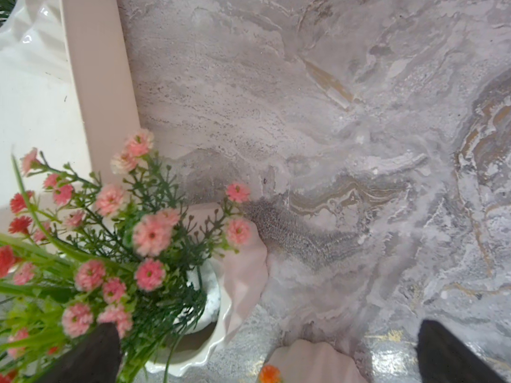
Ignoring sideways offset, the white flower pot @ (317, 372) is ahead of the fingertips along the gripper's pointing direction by 6 cm.
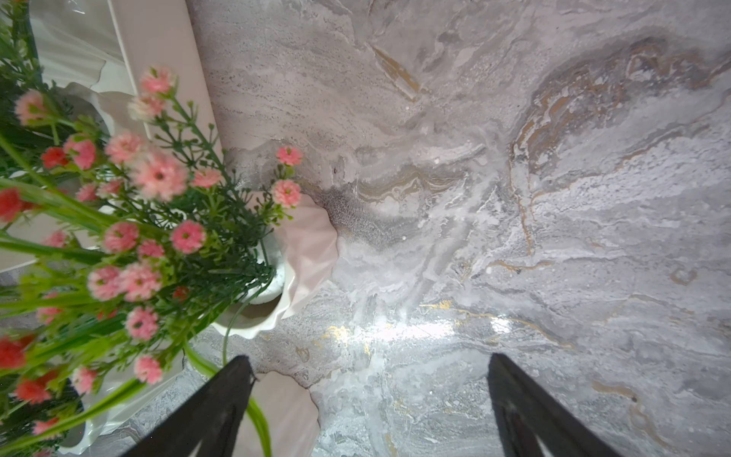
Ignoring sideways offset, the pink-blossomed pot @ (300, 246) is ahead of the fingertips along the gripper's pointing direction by 8 cm.
